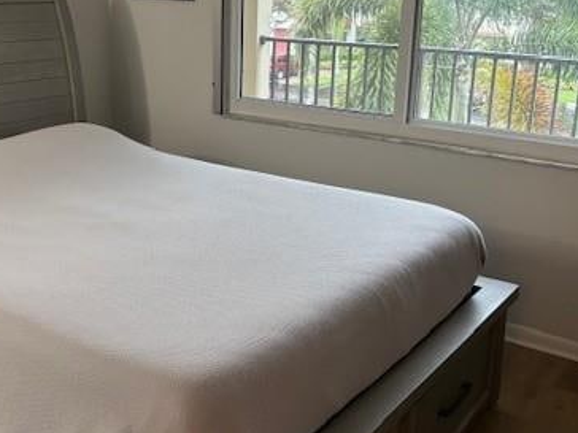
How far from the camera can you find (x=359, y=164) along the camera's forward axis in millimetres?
3293

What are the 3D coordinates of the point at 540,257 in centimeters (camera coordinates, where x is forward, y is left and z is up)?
(297, -96, -15)

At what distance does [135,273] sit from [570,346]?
1.87 metres

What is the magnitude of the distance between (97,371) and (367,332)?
68cm

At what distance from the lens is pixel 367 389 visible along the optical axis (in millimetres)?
1883

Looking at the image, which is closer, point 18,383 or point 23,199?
point 18,383

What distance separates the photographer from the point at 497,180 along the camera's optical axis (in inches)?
118

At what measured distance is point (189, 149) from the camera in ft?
12.4

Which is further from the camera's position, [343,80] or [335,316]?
[343,80]

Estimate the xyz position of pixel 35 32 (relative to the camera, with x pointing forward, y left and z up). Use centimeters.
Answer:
(321, 113, 82)

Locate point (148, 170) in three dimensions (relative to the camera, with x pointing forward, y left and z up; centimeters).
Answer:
(284, 54, 18)

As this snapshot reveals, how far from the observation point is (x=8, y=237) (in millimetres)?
2102

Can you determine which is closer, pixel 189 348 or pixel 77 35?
pixel 189 348

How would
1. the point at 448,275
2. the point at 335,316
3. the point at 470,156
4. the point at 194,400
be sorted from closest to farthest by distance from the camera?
the point at 194,400 < the point at 335,316 < the point at 448,275 < the point at 470,156

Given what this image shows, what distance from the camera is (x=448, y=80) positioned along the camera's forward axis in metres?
3.19

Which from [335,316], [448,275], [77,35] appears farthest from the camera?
[77,35]

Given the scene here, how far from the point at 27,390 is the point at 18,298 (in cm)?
25

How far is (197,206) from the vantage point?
2459 millimetres

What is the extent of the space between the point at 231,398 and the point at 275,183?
136cm

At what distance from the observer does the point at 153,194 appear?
258 cm

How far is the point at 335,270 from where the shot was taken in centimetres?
196

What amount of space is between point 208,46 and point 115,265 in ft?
6.18

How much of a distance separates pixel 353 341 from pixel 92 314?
0.61m
